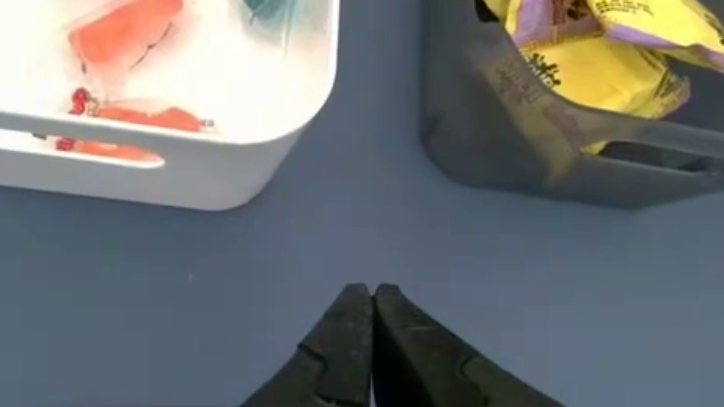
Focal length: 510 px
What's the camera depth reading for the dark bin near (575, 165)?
Approx. 0.191 metres.
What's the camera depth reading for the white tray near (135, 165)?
Approx. 0.139 metres.
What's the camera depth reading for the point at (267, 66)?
Approx. 0.208 metres.
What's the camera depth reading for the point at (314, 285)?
Approx. 0.192 metres.
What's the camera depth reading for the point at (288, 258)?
Approx. 0.193 metres.
